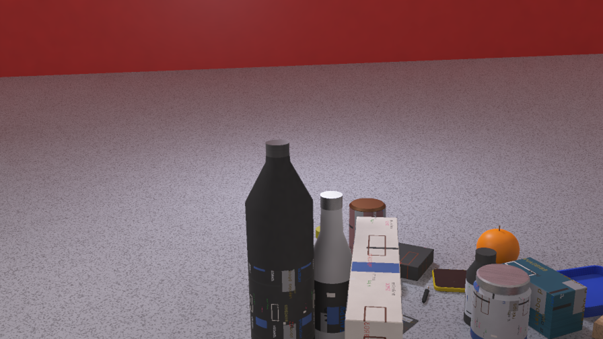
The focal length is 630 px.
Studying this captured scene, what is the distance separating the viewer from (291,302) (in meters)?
0.804

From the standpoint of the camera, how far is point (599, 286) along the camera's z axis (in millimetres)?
1055

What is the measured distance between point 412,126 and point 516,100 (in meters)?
0.699

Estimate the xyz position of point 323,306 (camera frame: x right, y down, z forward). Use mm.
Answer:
(30, 186, 853)

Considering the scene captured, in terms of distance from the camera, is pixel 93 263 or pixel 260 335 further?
pixel 93 263

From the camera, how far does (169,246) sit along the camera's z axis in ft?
4.129

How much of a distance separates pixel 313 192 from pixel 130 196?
45.9 centimetres

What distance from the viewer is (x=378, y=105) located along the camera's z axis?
2.640 metres

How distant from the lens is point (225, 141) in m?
2.090

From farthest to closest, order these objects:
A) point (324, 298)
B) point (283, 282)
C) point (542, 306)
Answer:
point (542, 306) → point (324, 298) → point (283, 282)

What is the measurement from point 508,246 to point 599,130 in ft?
4.162

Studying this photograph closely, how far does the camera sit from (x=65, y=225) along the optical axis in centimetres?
137.9

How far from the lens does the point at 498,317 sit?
0.823 metres

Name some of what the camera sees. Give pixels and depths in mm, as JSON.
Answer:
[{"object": "bottle", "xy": [280, 250], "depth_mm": 782}, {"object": "box", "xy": [552, 299], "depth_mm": 892}]

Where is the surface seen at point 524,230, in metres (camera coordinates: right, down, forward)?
(0.465, 0.127, 1.306)

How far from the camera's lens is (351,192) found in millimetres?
1564

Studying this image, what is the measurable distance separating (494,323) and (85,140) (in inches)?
66.00

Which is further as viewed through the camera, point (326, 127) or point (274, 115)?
point (274, 115)
